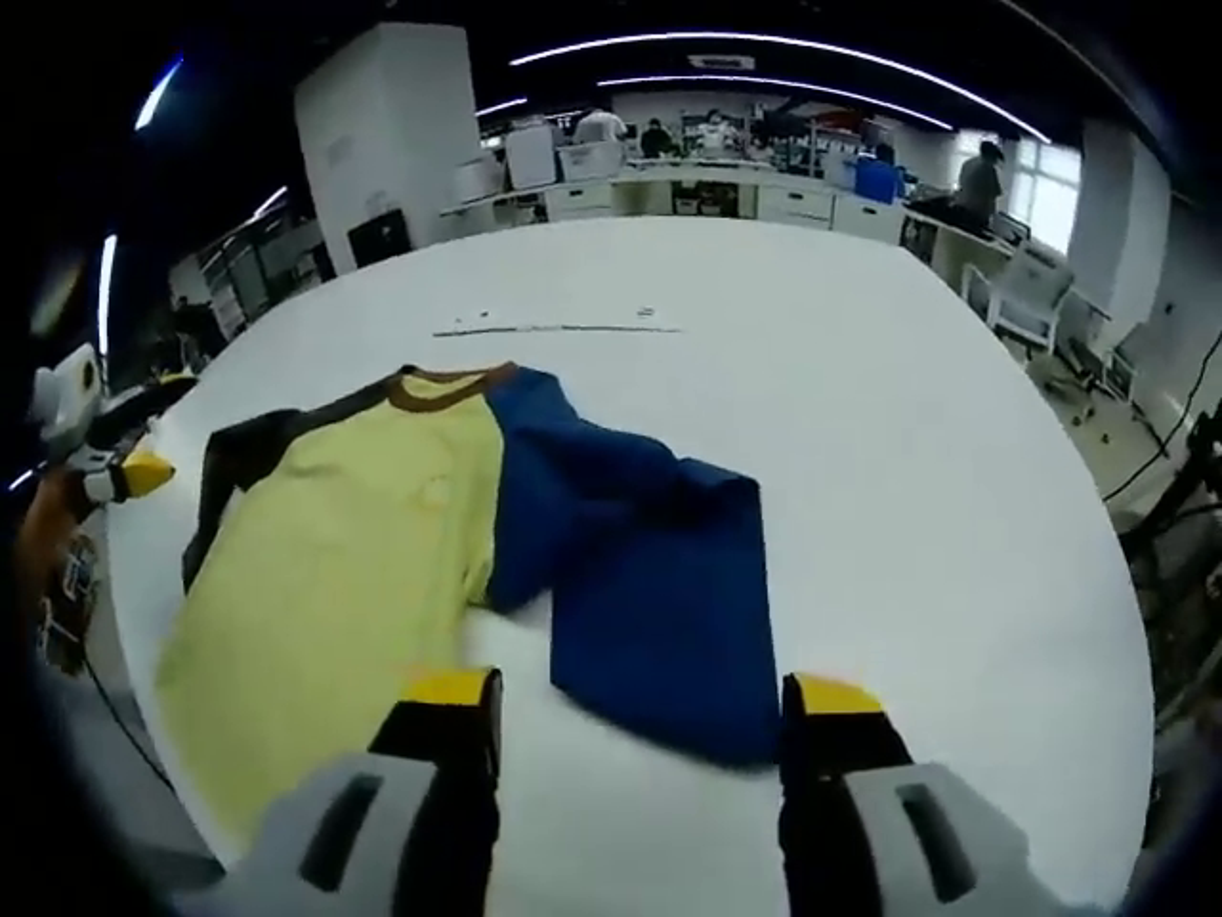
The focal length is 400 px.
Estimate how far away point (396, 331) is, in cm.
45.8
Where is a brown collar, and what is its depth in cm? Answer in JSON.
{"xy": [499, 373], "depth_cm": 31.7}
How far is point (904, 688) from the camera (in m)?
0.138
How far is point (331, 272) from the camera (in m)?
2.193
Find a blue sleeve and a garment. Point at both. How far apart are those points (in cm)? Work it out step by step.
Blue sleeve: at (642, 539), depth ≈ 19.9 cm
Garment: at (422, 497), depth ≈ 23.4 cm
Gap across the image ≈ 14.1 cm
Depth gap = 23.4 − 19.9 = 3.5 cm
Straight-line distance = √(gap across the image² + depth gap²) = √(14.1² + 3.5²) = 14.5 cm
